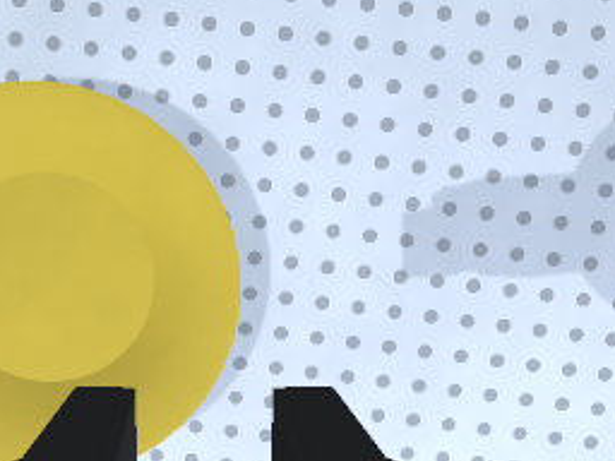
In the real scene, the point at <349, 306> and the point at <608, 207> are separated by 10.0 cm, point to point.
From the lens, the plate at <34, 267> is about 22.4 cm away.
The plate at <34, 267> lies at a distance from the point at <462, 8> of about 17.8 cm.
The distance from the camera to the point at <349, 306> is 24.6 cm.
The range from the camera to the point at <183, 6> is 22.2 cm.
